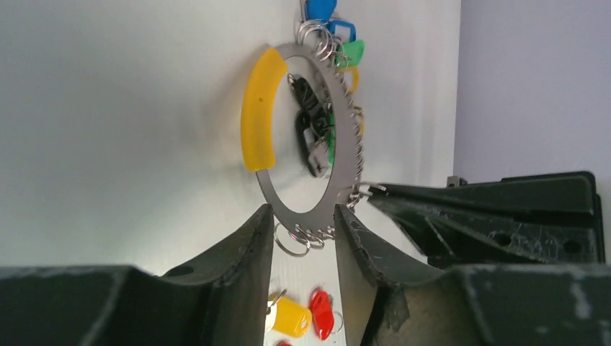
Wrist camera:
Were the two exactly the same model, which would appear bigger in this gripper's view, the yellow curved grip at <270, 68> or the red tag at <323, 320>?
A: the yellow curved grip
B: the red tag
A
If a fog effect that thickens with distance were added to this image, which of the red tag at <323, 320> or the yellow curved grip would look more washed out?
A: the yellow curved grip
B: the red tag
B
